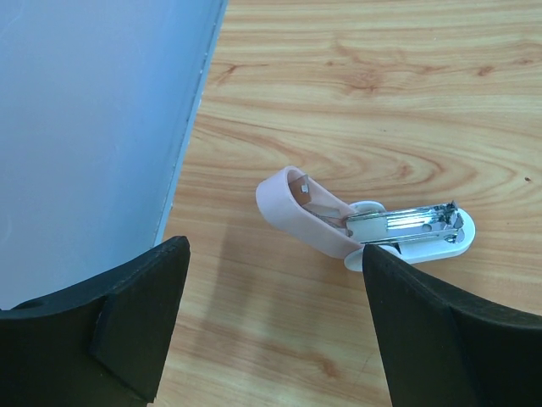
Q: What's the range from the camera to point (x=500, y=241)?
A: Depth: 17 centimeters.
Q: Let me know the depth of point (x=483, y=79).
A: Around 19 centimeters.
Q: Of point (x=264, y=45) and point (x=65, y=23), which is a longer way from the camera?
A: Looks like point (x=264, y=45).
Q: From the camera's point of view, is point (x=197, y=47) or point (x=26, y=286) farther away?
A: I think point (x=197, y=47).
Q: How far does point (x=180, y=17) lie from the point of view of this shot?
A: Depth: 24 centimeters.
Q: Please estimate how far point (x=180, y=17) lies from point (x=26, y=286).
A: Somewhere around 20 centimeters.
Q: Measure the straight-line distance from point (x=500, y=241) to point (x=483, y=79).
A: roughly 10 centimeters
